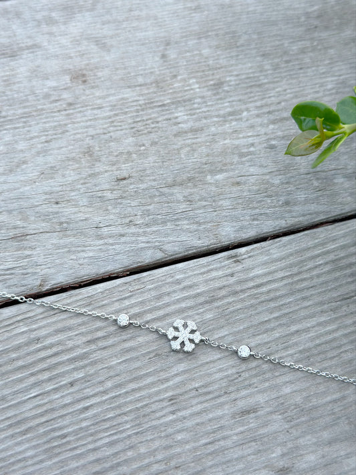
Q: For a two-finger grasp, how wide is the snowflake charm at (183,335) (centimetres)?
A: 1.0 centimetres.
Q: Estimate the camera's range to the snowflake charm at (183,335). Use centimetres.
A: 20.3 centimetres.
